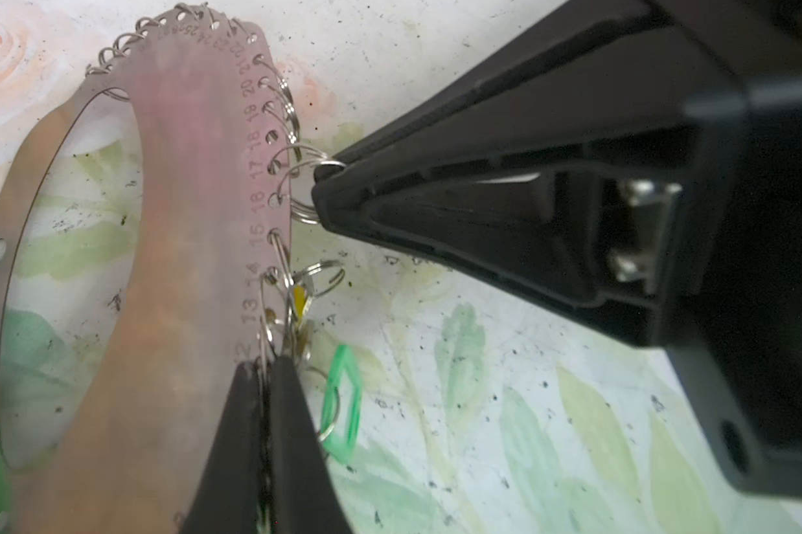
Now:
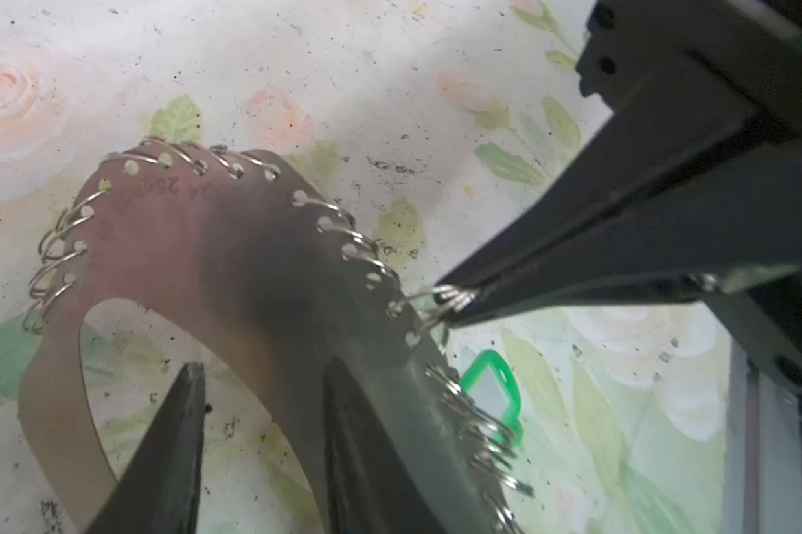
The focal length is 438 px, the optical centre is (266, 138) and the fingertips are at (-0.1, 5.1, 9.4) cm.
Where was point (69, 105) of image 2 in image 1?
[57, 69]
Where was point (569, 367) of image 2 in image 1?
[645, 425]
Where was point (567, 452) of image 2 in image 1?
out of view
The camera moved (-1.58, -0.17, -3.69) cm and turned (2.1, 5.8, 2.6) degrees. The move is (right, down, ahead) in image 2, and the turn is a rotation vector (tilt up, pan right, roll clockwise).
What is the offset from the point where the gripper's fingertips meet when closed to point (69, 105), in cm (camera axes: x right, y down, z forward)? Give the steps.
In image 1: (57, 69)
Lens distortion: small
Corrected for the turn = (57, 69) rotated by (-2.1, -5.8, -2.6) degrees = (-2, 93)
Parallax in x = -2 − 69 = -71 px
Pixels from centre = -2 − 266 = -268 px
Depth = (focal length × move right − pixels from centre × move ahead) / parallax = (438 × (-1.58) − (-268) × (-3.69)) / (-71) = (-692.04 − 988.92) / (-71) = -1680.96 / (-71) = 23.7 cm
Right of the camera = (x − centre x) × depth / focal length = (69 − 266) × 23.7 / 438 = -10.7 cm
Down from the camera = (y − centre y) × depth / focal length = (105 − 138) × 23.7 / 438 = -1.8 cm
From the fingertips = (right, down, depth) − fingertips = (-10.7, -1.8, 23.7) − (-0.1, 5.1, 9.4) = (-10.6, -6.9, 14.3) cm
Is that point where the fingertips would close? no
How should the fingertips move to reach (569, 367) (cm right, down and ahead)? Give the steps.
In image 1: (645, 425)
Lens distortion: small
Corrected for the turn = (645, 425) rotated by (-2.1, -5.8, -2.6) degrees = (593, 409)
Parallax in y = 409 − 367 = 42 px
Pixels from centre = 409 − 138 = 271 px
Depth = (focal length × move down − pixels from centre × move ahead) / parallax = (438 × (-0.17) − 271 × (-3.69)) / 42 = (-74.46 − (-999.99)) / 42 = 925.53 / 42 = 22.0 cm
Right of the camera ≈ 15.3 cm
Down from the camera ≈ 10.8 cm
From the fingertips = (right, down, depth) − fingertips = (15.3, 10.8, 22.0) − (-0.1, 5.1, 9.4) = (15.4, 5.7, 12.6) cm
Is that point where the fingertips would close? no
